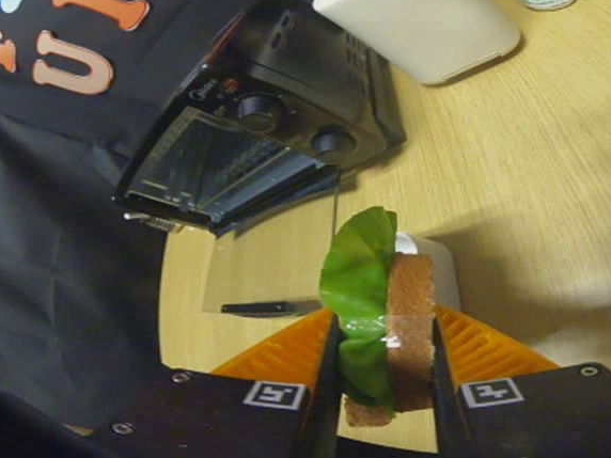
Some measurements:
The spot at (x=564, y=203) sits 18 centimetres from the camera.
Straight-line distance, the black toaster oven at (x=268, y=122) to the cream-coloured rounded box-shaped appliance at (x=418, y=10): 16 centimetres.
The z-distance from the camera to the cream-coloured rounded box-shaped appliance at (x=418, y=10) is 21 centimetres.
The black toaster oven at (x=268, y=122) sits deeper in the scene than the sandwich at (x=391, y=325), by 14 centimetres.
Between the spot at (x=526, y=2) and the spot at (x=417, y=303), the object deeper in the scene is the spot at (x=526, y=2).
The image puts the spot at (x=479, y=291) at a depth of 21 centimetres.
